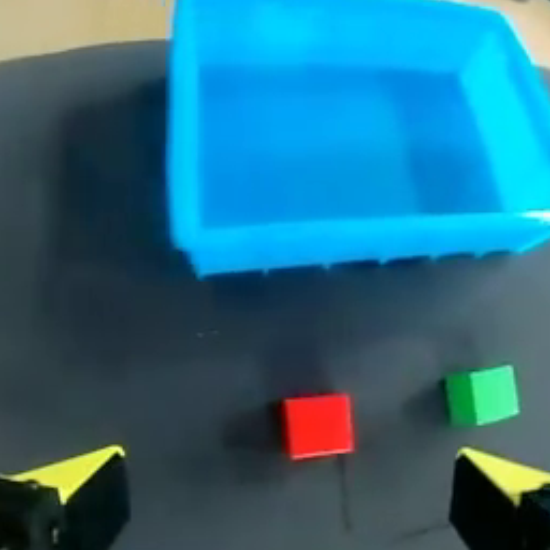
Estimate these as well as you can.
If paper is unrolled rightward across the image from beyond both, which of the green cube @ (480, 398) or the red cube @ (319, 426) vanishes under it first? the red cube
Sweeping across the image from its left edge, which of the red cube @ (319, 426) or the green cube @ (480, 398) would the gripper draw level with first? the red cube
